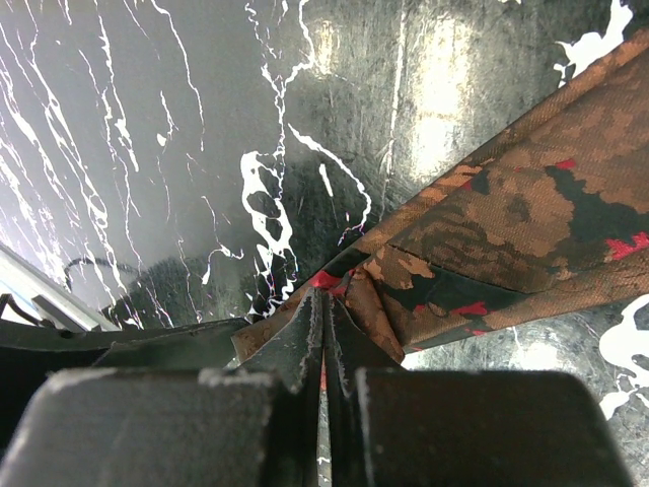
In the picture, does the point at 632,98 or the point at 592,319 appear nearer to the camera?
the point at 632,98

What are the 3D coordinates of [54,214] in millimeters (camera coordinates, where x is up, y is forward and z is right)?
(26, 311, -217)

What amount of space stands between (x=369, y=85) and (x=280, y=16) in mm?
35

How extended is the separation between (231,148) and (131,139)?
73mm

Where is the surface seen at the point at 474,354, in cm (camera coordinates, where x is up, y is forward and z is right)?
(-3.5, 13.1, 4.8)

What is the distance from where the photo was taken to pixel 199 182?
177 millimetres

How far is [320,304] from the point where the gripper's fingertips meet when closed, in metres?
0.02

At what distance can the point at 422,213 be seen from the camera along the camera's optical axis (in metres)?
0.11

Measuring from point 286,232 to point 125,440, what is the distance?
12.9 cm

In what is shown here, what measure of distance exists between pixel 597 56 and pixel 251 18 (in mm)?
94

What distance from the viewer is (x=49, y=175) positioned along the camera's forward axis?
0.915ft

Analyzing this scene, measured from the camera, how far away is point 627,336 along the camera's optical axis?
0.10 meters

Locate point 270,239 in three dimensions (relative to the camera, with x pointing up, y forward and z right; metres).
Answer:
(0.003, 0.166, -0.024)

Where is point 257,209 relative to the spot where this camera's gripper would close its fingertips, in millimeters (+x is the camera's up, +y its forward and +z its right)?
(35, 13, -27)

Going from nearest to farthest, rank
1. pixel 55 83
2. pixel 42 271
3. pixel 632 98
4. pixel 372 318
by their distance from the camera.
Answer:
pixel 632 98 → pixel 372 318 → pixel 55 83 → pixel 42 271

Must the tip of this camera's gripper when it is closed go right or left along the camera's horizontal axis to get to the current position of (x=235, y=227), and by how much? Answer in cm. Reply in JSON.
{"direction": "left", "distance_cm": 3.9}

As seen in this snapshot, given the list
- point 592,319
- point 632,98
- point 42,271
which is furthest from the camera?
point 42,271

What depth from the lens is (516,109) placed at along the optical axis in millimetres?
91

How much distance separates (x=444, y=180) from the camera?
0.11 m

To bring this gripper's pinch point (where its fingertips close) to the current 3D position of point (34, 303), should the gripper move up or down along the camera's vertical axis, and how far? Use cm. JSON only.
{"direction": "down", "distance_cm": 4.7}

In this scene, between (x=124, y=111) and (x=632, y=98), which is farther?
(x=124, y=111)

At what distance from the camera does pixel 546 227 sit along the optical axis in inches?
3.36

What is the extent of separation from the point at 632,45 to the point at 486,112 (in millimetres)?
29

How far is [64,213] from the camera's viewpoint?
0.976ft

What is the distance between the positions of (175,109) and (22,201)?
0.27 metres

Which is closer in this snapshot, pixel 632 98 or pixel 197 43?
pixel 632 98

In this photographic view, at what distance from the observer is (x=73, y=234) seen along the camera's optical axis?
307mm
